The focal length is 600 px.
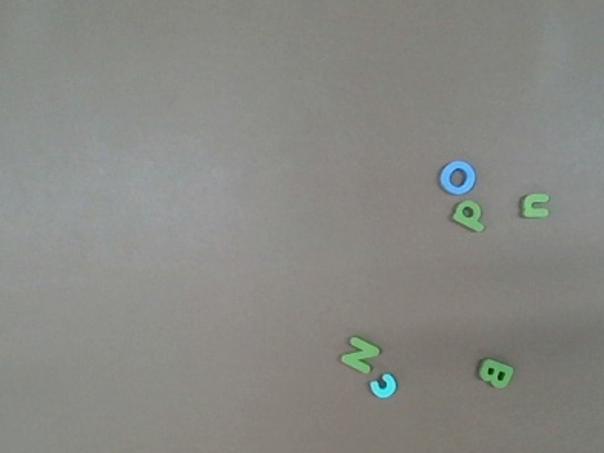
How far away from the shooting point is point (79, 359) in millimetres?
620

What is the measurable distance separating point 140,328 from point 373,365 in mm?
243

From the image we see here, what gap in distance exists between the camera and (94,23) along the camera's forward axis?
2.017ft

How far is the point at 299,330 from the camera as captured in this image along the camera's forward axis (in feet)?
1.997

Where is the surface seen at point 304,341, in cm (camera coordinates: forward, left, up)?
(60.9, -0.3, -11.9)

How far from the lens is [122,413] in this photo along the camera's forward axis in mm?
619

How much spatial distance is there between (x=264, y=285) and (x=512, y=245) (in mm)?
255

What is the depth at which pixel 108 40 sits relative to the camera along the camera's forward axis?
61.4 centimetres

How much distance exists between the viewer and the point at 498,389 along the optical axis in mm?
599

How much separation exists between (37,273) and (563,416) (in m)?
0.564

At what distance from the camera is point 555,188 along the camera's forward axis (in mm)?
595

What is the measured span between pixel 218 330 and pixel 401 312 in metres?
0.189

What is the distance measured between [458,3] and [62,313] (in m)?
0.507

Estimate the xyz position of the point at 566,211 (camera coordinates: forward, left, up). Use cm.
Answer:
(59.5, -26.7, 1.4)

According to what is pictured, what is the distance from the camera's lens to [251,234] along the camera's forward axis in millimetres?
610

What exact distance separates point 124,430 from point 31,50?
400mm

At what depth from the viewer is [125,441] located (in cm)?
61.9

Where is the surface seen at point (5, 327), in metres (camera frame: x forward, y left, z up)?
(0.623, 0.309, -0.106)
